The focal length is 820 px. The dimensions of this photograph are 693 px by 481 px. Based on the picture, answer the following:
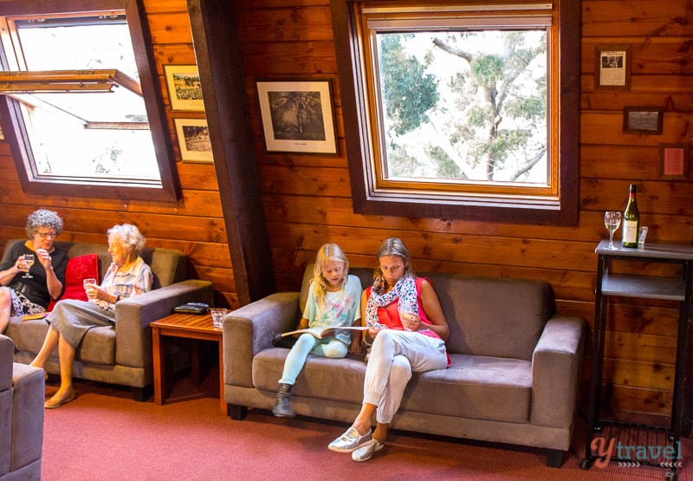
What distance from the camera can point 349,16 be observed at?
13.1 feet

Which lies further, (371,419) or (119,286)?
(119,286)

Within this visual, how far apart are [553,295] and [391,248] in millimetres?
870

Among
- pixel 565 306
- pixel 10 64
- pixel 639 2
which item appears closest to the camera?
pixel 639 2

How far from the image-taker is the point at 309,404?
400 centimetres

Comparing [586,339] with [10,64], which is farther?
[10,64]

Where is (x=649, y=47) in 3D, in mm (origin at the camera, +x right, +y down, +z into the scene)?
(1329, -848, 3615)

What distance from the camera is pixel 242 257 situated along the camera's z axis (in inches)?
179

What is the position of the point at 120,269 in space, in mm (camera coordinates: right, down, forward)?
(-1321, 172, 4820)

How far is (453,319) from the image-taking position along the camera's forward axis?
13.8 feet

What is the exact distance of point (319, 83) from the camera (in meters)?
4.24

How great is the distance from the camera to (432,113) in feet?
13.8

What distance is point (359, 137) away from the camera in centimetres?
426

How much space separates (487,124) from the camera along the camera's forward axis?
4.12 m

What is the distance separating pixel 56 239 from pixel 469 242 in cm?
279

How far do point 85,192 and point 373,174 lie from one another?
1937 mm

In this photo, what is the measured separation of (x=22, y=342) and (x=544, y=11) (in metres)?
3.30

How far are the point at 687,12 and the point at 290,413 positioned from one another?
2.52 metres

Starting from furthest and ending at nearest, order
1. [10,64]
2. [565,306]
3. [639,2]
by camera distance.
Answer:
[10,64]
[565,306]
[639,2]

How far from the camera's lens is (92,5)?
4.47 m

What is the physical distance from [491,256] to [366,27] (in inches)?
52.2

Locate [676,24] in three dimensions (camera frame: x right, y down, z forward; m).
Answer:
(1.42, -0.93, 3.54)

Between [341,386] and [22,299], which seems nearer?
[341,386]
